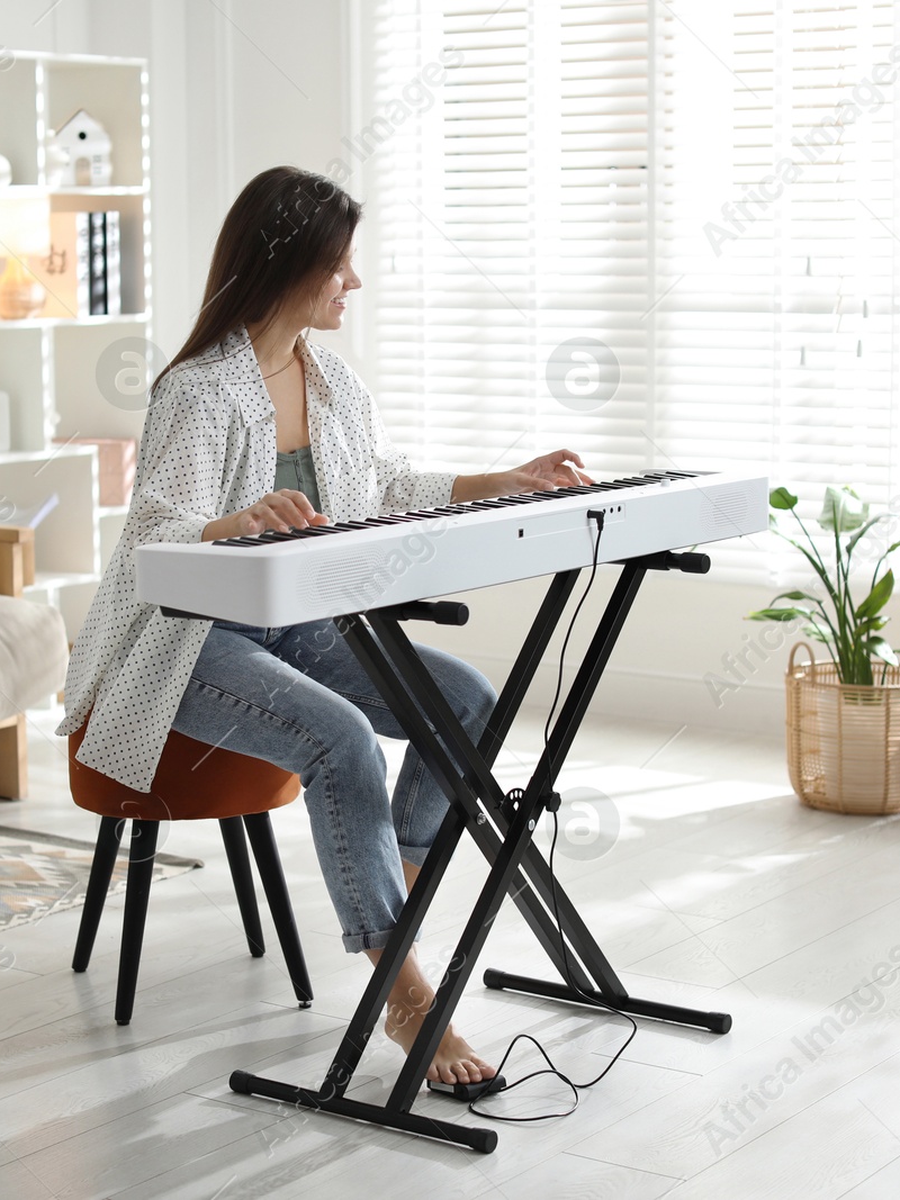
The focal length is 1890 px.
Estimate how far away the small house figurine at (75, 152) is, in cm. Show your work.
Edge pixels: (80, 109), (80, 186)
Physical span ≈ 20.4 cm
Span in the image = 186 − 109 = 77 px
Depth = focal length × physical span / span in the image = 1890 × 20.4 / 77 = 500.7 cm
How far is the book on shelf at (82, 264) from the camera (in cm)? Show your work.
Edge pixels: (76, 212), (76, 317)
Physical span ≈ 27.7 cm
Span in the image = 317 − 212 = 105 px
Depth = focal length × physical span / span in the image = 1890 × 27.7 / 105 = 498.6 cm
